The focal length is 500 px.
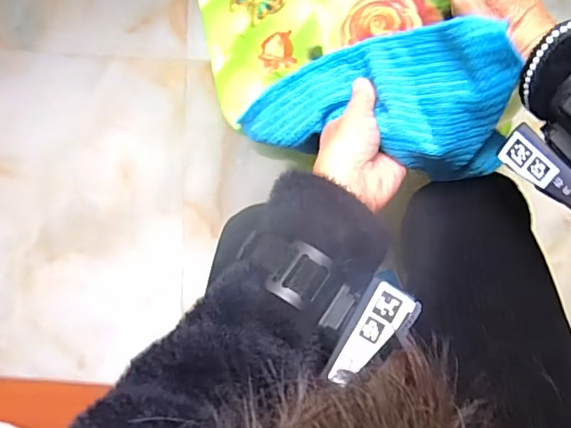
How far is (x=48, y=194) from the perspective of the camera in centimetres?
104.4

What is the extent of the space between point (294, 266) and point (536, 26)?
213 mm

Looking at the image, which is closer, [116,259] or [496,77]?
[496,77]

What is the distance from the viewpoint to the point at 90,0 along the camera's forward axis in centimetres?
94.1

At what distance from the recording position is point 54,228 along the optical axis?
1.062 m

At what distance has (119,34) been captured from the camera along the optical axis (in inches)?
37.18

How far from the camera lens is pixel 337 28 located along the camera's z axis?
1.351ft

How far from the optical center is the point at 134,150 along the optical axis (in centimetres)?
98.3

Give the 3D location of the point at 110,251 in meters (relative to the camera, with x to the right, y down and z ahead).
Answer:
(-0.314, 0.067, 1.035)

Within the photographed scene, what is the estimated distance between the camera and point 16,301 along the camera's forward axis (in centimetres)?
110.3

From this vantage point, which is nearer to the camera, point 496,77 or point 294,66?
point 496,77

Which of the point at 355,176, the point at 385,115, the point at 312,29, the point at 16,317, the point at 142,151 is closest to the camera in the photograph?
the point at 355,176

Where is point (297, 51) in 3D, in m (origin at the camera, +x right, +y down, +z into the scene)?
(0.011, -0.137, 0.423)

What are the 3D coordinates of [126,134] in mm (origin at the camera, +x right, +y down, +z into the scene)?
(-277, -146, 980)

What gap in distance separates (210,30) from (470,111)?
23.4 centimetres

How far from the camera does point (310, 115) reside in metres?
0.417

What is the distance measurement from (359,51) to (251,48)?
3.58 inches

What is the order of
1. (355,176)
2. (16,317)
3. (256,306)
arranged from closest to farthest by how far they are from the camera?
1. (256,306)
2. (355,176)
3. (16,317)

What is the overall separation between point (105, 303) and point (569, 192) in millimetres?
923

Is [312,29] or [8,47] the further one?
[8,47]

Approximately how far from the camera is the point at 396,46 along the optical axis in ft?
1.229

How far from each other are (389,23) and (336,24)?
4.4cm

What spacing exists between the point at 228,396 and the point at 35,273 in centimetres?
93.3
